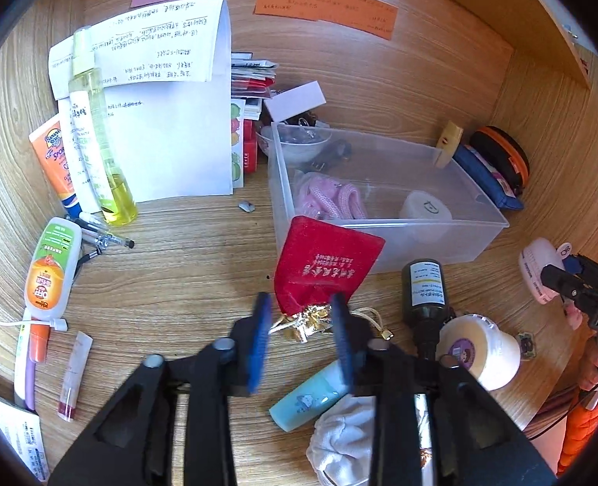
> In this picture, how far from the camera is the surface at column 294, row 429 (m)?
Looks like 0.124 m.
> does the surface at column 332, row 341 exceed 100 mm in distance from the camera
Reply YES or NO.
YES
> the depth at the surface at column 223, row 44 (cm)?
I'd say 13.6 cm.
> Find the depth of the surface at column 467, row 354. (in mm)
Approximately 126 mm.
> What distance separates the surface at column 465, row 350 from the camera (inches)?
Looks like 5.1 in.
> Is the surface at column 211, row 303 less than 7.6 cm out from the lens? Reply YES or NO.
NO
